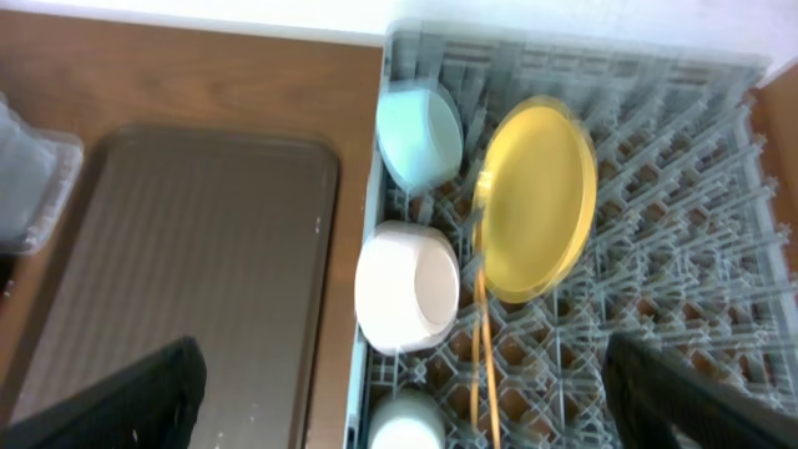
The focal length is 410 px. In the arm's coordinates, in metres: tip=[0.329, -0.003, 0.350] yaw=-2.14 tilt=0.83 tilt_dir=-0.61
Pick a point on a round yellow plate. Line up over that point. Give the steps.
Round yellow plate: at (536, 186)
Where the gripper would land: (377, 387)
Gap right in the image ≈ 0.150 m
Gap up in the image ≈ 0.184 m
Image right, in the arm's axes = (cos(yaw), sin(yaw)) = (cos(-2.14), sin(-2.14)) = (-0.539, -0.842)
Image up, in the arm's axes = (-sin(yaw), cos(yaw)) = (0.842, -0.539)
Move = gap right * image right + gap up * image up = 0.150 * (-0.539, -0.842) + 0.184 * (0.842, -0.539) = (0.074, -0.225) m
Goal = tip + move = (0.329, -0.003) + (0.074, -0.225) = (0.403, -0.228) m
Distance to move = sqrt(0.074^2 + (-0.225)^2) = 0.237 m
Lined up before moving (within 0.02 m)? 0.237 >= 0.02, so no
